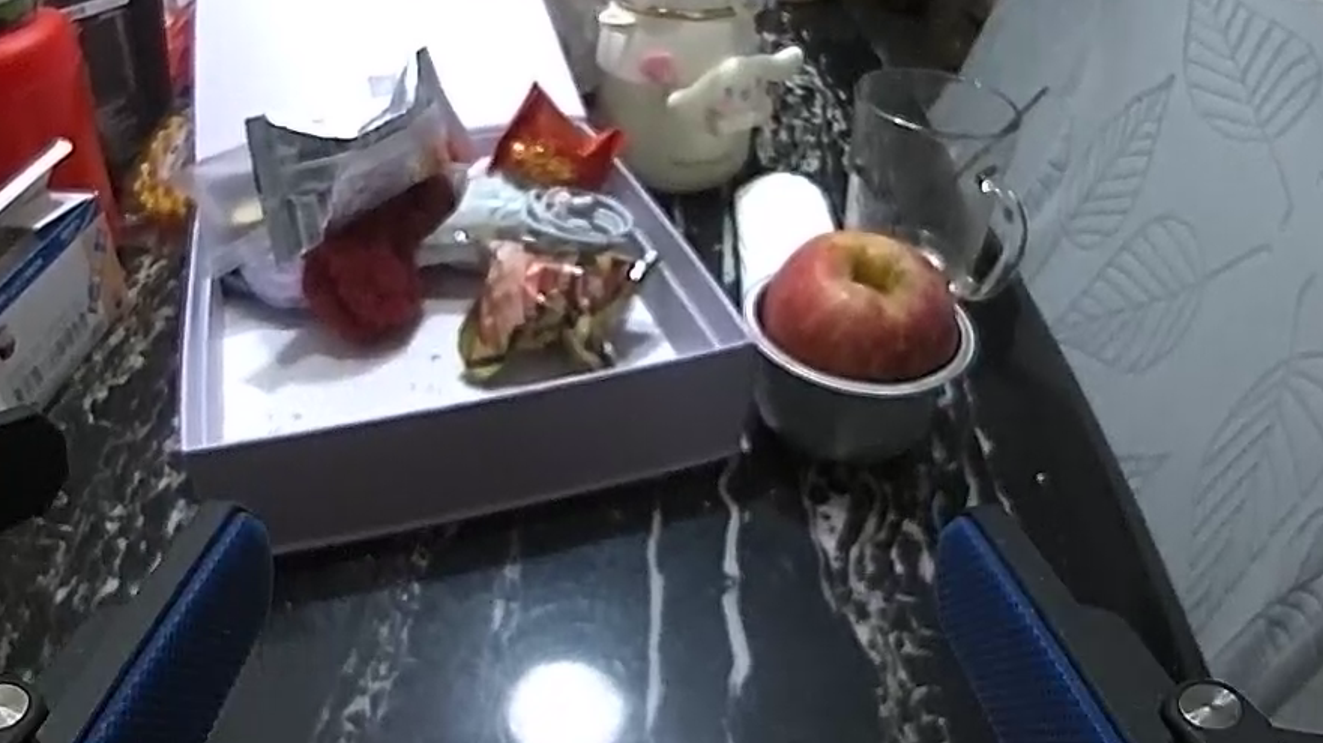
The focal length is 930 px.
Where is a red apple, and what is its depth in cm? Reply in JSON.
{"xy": [861, 305], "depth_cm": 33.7}
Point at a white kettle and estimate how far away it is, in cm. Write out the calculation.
Pixel: (685, 68)
Edge pixels: (596, 63), (765, 0)
Size in pixels = sqrt((765 - 596)^2 + (63 - 0)^2) = 180 px
Real size ≈ 10.5 cm
Depth = focal length * real size / size in pixels = 930 * 10.5 / 180 = 54.2 cm
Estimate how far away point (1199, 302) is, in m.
0.450
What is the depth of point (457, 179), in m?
0.472
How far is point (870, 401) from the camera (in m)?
0.335
